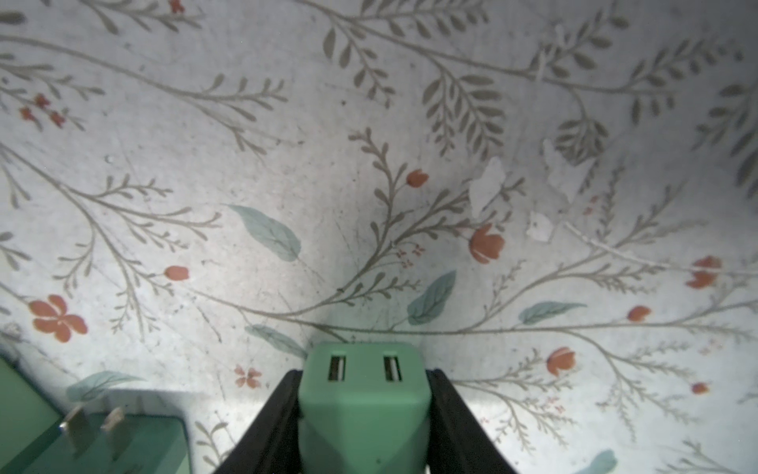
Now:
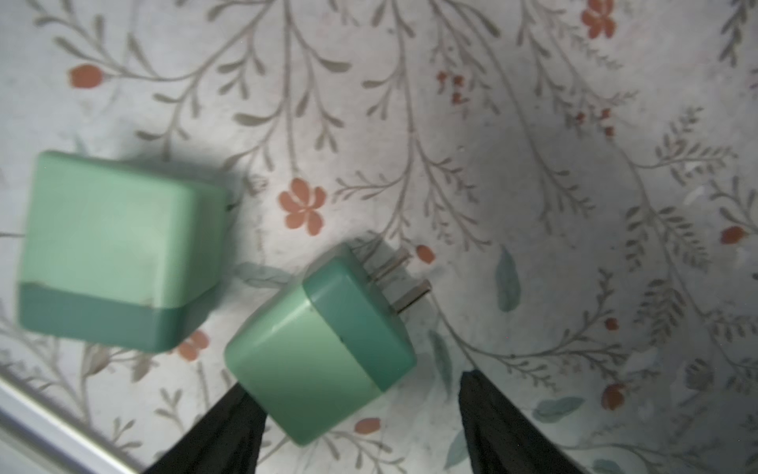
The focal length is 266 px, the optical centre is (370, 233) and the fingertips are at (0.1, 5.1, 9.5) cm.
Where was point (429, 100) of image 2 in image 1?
[40, 144]
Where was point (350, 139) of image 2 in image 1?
[27, 239]
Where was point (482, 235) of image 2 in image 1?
[205, 214]
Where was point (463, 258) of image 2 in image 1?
[210, 247]
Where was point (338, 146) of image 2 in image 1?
[27, 252]
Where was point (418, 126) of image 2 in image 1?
[58, 176]
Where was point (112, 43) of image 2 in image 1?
out of view
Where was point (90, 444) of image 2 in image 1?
out of view
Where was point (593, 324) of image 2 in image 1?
[397, 194]
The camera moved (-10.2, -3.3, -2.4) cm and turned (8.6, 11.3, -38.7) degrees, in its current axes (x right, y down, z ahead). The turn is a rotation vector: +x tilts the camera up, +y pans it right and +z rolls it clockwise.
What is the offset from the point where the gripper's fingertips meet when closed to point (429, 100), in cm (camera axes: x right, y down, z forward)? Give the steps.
In image 1: (40, 144)
Lens distortion: small
Without the rotation = (40, 144) rotated by (-8.6, -11.3, 38.7) degrees = (74, -62)
Disparity in x = 74 - 429 = -355 px
Pixels from centre = 74 - 370 = -296 px
Depth = (focal length * move right - pixels from centre * move ahead) / disparity = (266 * (-10.2) - (-296) * (-2.4)) / (-355) = (-2713.2 - 710.4) / (-355) = -3423.6 / (-355) = 9.6 cm
Right of the camera ≈ 2.1 cm
Down from the camera ≈ -4.5 cm
From the fingertips = (right, down, depth) - fingertips = (2.1, -4.5, 9.6) - (0.1, 5.1, 9.5) = (2.0, -9.6, 0.1) cm
Between the fingers? no
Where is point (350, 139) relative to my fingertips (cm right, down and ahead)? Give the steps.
In image 1: (27, 239)
Lens distortion: small
Without the rotation = (27, 239) rotated by (-8.6, -11.3, 38.7) degrees = (-40, -9)
Disparity in x = -40 - 350 = -390 px
Pixels from centre = -40 - 370 = -410 px
Depth = (focal length * move right - pixels from centre * move ahead) / disparity = (266 * (-10.2) - (-410) * (-2.4)) / (-390) = (-2713.2 - 984) / (-390) = -3697.2 / (-390) = 9.5 cm
Right of the camera ≈ -0.7 cm
Down from the camera ≈ -3.1 cm
From the fingertips = (right, down, depth) - fingertips = (-0.7, -3.1, 9.5) - (0.1, 5.1, 9.5) = (-0.8, -8.2, 0.0) cm
Between the fingers? no
